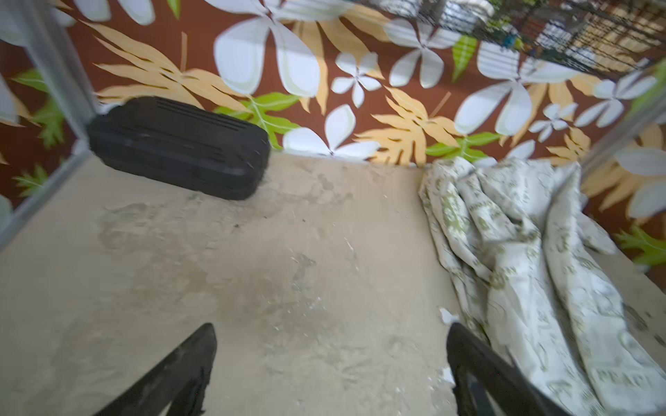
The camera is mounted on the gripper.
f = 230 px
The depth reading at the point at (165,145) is 342 millimeters.
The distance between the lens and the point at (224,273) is 308 millimeters.
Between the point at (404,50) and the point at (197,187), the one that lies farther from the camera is the point at (404,50).
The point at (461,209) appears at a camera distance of 403 millimeters.
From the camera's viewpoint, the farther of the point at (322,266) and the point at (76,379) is the point at (322,266).
